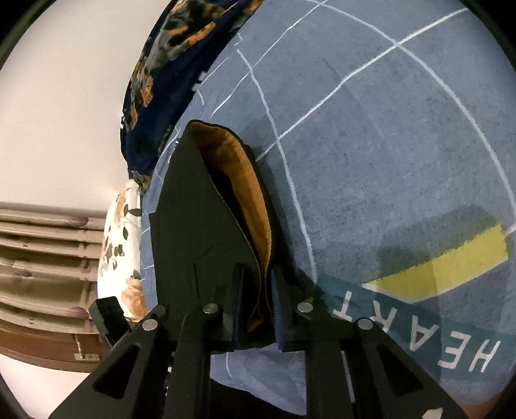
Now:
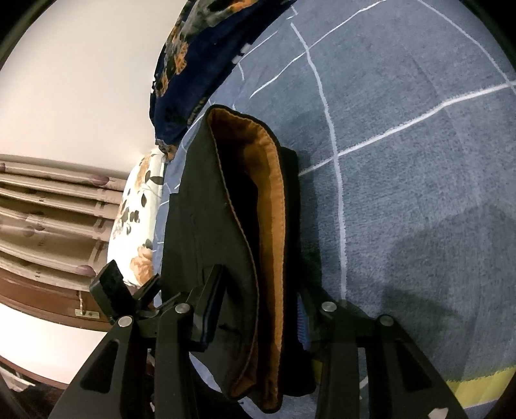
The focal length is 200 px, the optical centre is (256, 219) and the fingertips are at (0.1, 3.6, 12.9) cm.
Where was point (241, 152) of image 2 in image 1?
[212, 153]
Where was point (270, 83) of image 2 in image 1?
[225, 102]
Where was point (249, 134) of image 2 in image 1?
[218, 137]
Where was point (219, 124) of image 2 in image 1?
[196, 133]
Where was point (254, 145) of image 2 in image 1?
[222, 145]
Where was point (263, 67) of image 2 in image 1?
[219, 90]
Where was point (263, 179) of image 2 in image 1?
[234, 168]
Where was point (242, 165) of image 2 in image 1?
[215, 163]
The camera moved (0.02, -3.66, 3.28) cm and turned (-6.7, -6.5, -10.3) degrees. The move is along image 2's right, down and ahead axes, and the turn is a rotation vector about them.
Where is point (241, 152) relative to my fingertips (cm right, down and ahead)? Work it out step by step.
Match in image 1: (212, 153)
Lens distortion: too large to triangulate
Depth ~ 12.1 cm
Right of the camera ~ -1.0 cm
Down from the camera ~ -4.2 cm
From the fingertips = (right, down, depth) - fingertips = (-1.0, -4.2, 12.1) - (0.1, 3.6, 12.9) = (-1.1, -7.8, -0.8) cm
Between the fingers? no
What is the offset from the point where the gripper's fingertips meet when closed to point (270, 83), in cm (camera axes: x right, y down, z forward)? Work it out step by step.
Match in image 1: (225, 102)
Lens distortion: too large to triangulate
Depth ~ 16.6 cm
Right of the camera ~ 1.4 cm
Down from the camera ~ -13.6 cm
From the fingertips = (right, down, depth) - fingertips = (1.4, -13.6, 16.6) - (0.1, 3.6, 12.9) = (1.3, -17.2, 3.7) cm
Between the fingers? no
